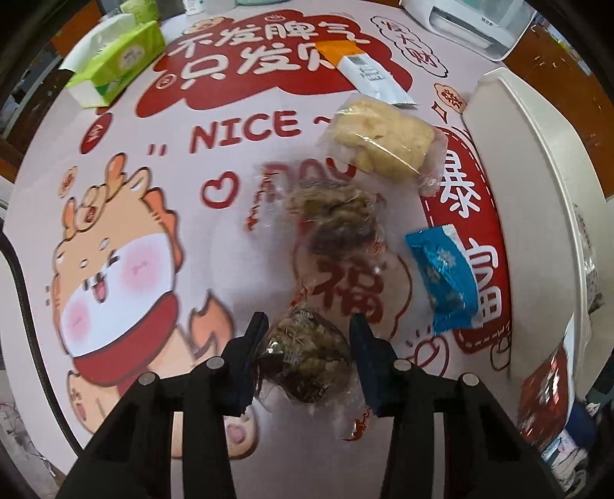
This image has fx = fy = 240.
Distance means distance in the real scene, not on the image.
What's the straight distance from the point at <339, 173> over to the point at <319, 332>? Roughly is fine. 5 in
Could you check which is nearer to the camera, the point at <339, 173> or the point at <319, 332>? the point at <319, 332>
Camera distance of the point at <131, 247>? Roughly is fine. 6 in
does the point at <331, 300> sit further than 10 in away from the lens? no
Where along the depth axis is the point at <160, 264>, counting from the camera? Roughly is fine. 6 in
